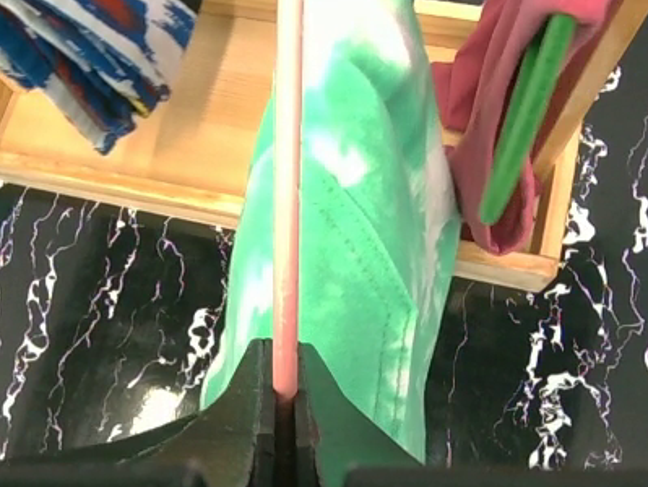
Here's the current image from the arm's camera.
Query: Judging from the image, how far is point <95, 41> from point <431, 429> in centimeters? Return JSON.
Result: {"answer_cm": 38.9}
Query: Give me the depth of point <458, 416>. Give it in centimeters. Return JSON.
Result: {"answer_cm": 52.7}
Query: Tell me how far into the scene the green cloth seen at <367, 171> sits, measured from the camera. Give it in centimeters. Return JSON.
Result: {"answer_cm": 21.0}
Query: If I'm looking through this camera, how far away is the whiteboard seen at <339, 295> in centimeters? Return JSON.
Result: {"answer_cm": null}
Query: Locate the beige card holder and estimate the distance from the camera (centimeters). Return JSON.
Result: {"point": null, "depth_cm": null}
